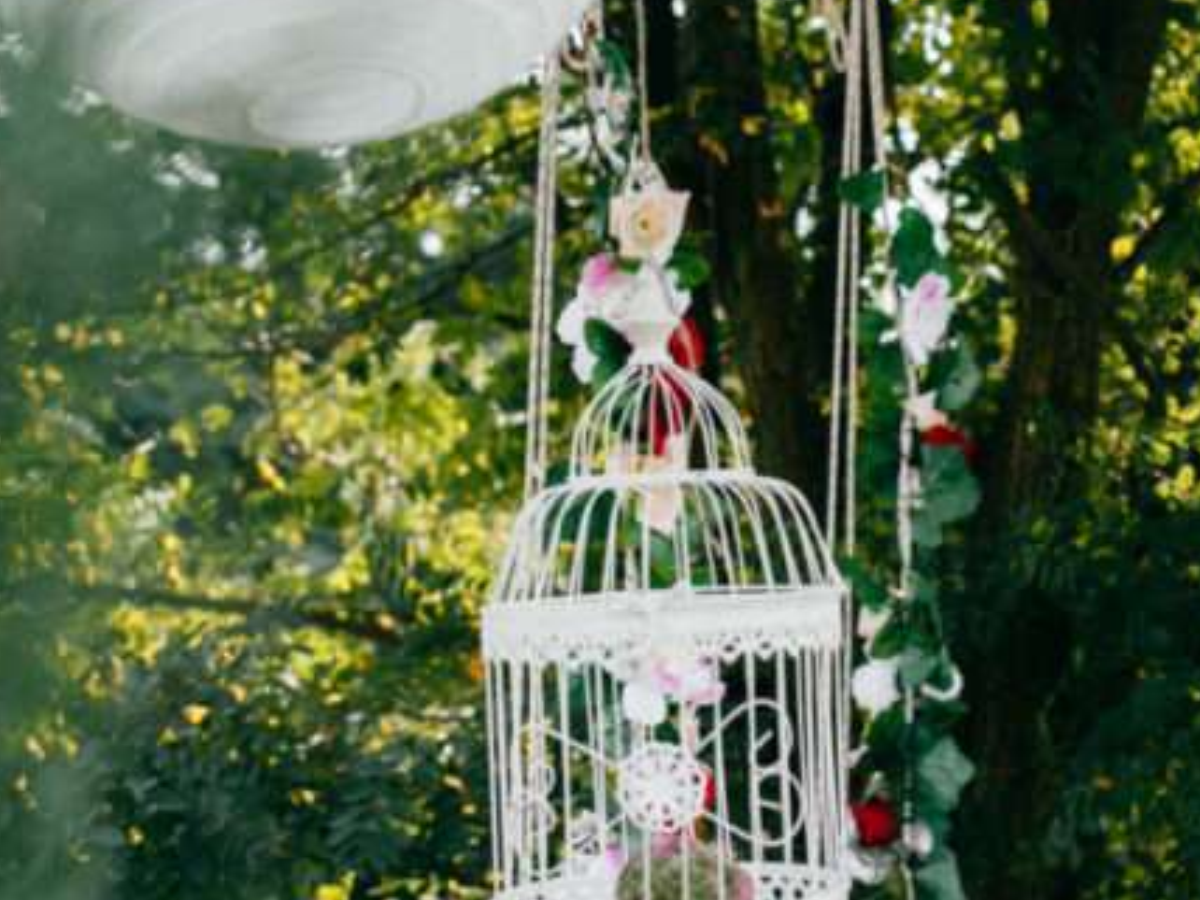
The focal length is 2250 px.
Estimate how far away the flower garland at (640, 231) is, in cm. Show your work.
Opposite edges: (599, 15), (629, 367)
Actual span ≈ 28.0 cm
Apparent span = √((629 - 599)² + (367 - 15)²) = 353 px
Distance = focal length · actual span / apparent span = 2250 · 28.0 / 353 = 178.5 cm
